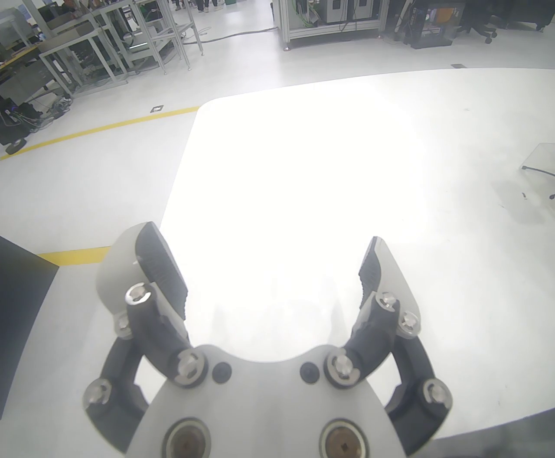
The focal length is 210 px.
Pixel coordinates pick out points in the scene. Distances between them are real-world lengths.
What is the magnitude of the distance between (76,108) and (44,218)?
203.7 cm

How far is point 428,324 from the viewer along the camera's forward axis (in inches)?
7.11

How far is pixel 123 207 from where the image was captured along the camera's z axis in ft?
4.486

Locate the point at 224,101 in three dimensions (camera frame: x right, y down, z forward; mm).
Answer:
(-106, -301, 481)

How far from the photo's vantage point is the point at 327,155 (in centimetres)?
32.7

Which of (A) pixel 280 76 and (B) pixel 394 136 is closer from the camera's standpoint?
(B) pixel 394 136

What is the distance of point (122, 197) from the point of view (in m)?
1.421

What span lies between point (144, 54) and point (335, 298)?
3.935 metres

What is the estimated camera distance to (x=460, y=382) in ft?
0.501

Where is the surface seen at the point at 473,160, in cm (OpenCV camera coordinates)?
(29.8, -10.0, 28.2)

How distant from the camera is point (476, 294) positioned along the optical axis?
0.615 ft

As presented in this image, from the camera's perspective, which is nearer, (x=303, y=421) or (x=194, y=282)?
(x=303, y=421)

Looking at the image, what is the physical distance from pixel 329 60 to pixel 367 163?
2.548 m

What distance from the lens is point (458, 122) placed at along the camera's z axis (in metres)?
0.333

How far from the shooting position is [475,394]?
146 mm

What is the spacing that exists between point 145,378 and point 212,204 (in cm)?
21.1

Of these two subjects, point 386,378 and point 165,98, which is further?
point 165,98

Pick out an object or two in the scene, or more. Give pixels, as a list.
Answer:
- box (540, 157)
